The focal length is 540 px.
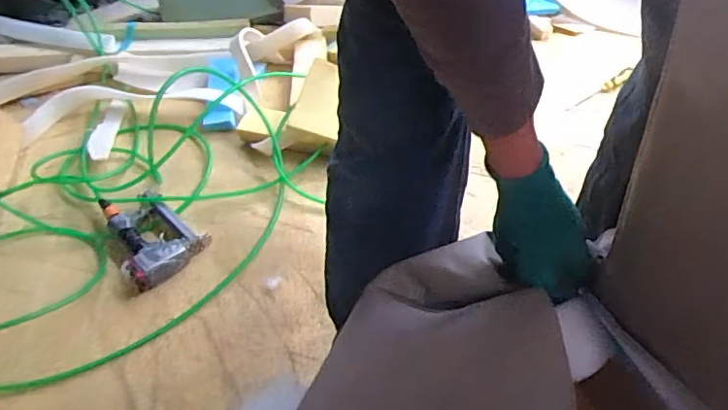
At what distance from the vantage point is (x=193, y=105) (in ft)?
4.248

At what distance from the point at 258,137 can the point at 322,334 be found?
0.525 meters

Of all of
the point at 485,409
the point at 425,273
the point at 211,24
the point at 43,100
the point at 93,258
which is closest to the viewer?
the point at 485,409

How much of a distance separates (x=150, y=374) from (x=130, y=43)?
94.9cm

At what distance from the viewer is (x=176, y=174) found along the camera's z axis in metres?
1.126

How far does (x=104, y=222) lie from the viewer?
1.056 m

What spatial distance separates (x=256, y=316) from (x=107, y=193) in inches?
15.91

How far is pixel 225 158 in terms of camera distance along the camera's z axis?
126.2cm

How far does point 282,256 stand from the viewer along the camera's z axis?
969 millimetres

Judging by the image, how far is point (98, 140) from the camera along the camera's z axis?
1.217m

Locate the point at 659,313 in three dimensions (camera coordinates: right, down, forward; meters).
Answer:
(0.224, 0.082, 0.390)

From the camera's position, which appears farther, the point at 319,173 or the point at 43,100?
the point at 43,100

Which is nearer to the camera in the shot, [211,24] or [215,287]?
[215,287]

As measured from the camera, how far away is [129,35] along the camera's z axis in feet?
4.765

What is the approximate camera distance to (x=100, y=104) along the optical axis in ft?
4.382

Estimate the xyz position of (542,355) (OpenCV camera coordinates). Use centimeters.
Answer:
(14.3, 12.0, 42.2)

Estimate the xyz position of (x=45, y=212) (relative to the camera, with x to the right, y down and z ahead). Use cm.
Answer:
(-60.5, 1.3, 111.2)

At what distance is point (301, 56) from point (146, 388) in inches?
34.69

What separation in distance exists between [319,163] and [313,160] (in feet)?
0.055

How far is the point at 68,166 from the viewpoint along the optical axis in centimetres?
121.7

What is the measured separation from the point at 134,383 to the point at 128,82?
80.5 cm

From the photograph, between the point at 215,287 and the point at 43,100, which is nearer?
the point at 215,287

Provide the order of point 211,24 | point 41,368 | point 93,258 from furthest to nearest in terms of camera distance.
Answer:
point 211,24 → point 93,258 → point 41,368
